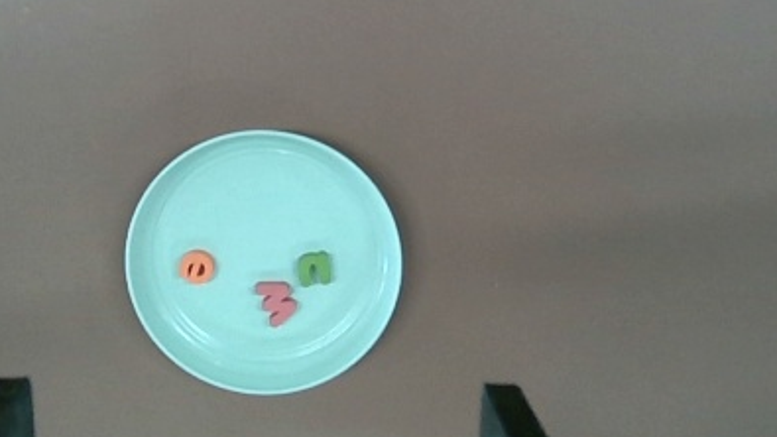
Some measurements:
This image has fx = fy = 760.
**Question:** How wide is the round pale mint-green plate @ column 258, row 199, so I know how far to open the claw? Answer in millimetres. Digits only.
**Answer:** 198

